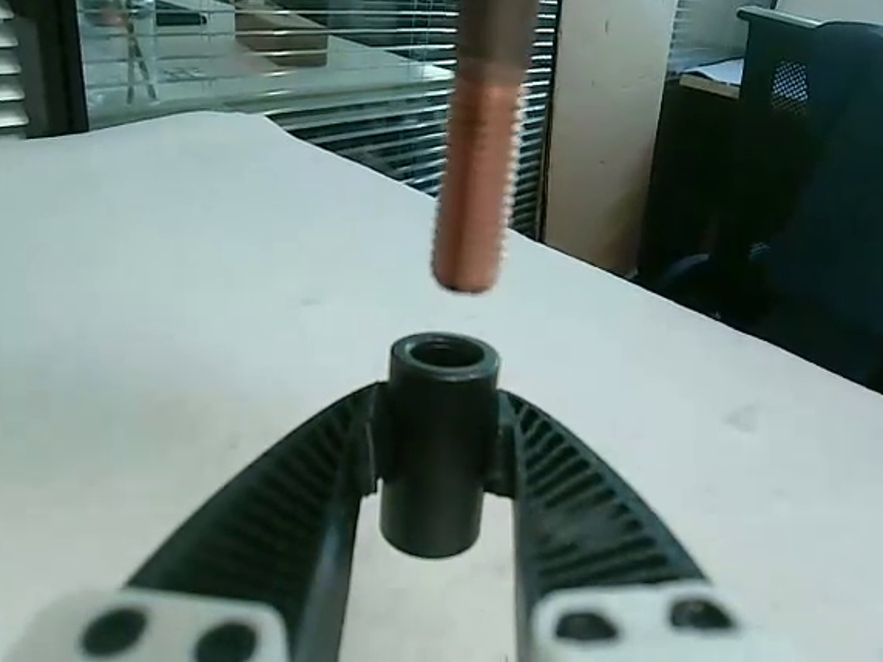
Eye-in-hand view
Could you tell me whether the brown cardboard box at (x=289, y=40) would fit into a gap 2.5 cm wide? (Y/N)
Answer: N
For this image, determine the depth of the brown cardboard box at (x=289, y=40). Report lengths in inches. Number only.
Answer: 32.2
